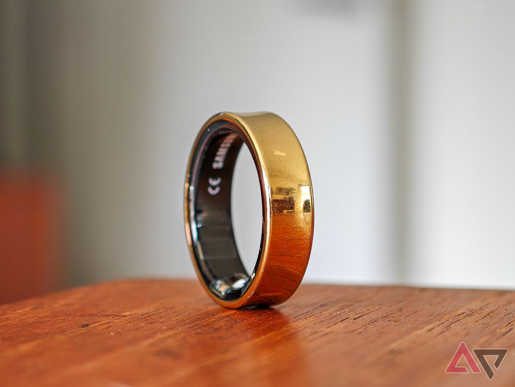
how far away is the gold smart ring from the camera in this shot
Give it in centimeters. 12.0
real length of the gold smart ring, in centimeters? 2.4
